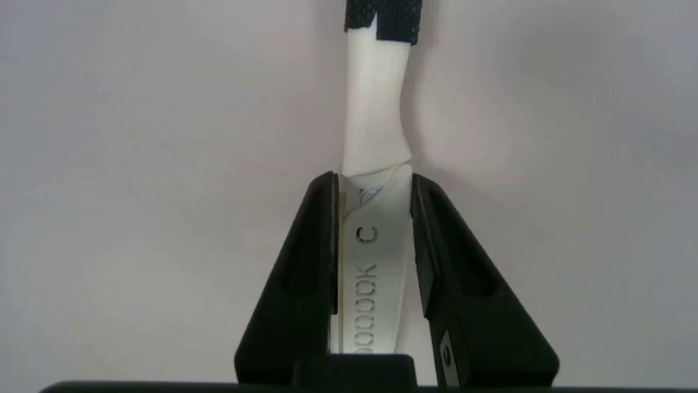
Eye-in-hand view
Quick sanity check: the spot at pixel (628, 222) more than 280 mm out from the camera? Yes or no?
No.
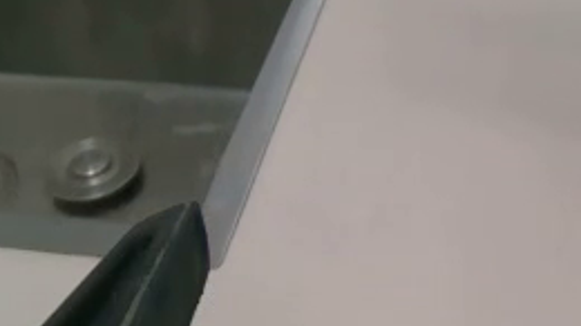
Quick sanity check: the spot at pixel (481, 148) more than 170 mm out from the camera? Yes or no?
Yes.
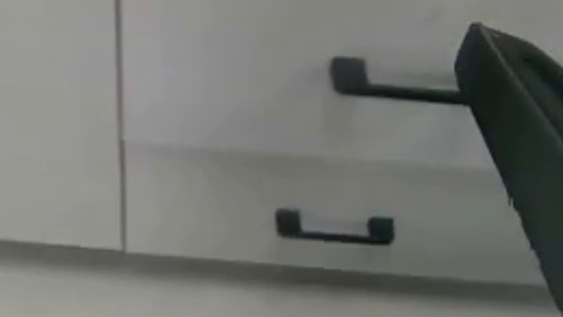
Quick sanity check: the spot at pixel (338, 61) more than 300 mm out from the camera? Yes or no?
Yes.
